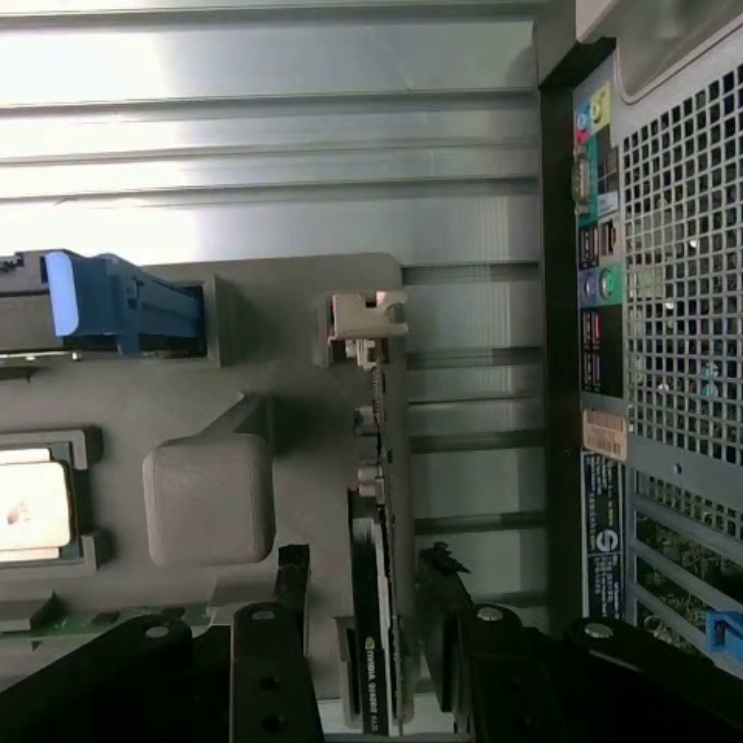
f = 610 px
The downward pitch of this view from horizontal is 85 deg.
